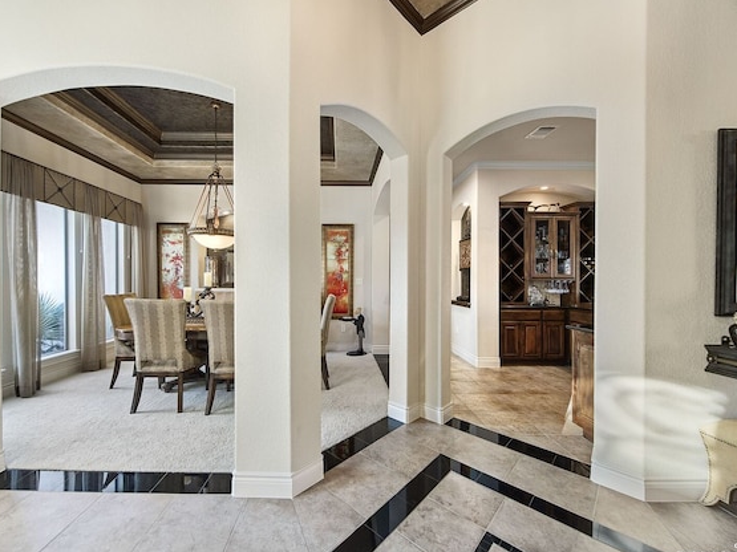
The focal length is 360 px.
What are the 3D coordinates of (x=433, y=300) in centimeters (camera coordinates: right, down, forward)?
(56, 21, 314)

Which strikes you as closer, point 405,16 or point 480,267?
point 405,16

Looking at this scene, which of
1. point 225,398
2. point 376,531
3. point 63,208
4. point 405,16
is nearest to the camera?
point 376,531

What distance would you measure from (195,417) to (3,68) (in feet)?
9.12

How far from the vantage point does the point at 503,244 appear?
17.8 feet

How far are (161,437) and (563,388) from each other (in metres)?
4.07

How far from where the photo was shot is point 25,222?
3.88 m

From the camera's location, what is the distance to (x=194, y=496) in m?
2.04

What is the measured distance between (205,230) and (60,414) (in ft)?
6.98

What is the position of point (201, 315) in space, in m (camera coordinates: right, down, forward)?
(-1.93, 0.45, 4.15)

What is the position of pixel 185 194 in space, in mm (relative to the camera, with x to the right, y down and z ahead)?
(-3149, -1404, 6162)

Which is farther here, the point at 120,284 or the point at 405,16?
the point at 120,284

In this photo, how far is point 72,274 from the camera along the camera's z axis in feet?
15.7

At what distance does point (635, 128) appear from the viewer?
2.08 m

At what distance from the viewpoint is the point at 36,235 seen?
4022 millimetres

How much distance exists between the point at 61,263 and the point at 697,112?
6628mm

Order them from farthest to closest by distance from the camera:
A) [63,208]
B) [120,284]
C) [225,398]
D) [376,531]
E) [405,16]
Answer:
[120,284]
[63,208]
[225,398]
[405,16]
[376,531]

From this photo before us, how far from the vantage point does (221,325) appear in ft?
10.2

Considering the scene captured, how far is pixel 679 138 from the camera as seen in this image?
6.75 feet

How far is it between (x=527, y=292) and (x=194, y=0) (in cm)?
511

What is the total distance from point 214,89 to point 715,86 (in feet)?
9.49

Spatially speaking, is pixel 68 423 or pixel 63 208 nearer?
pixel 68 423

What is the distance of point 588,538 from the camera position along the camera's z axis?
174cm
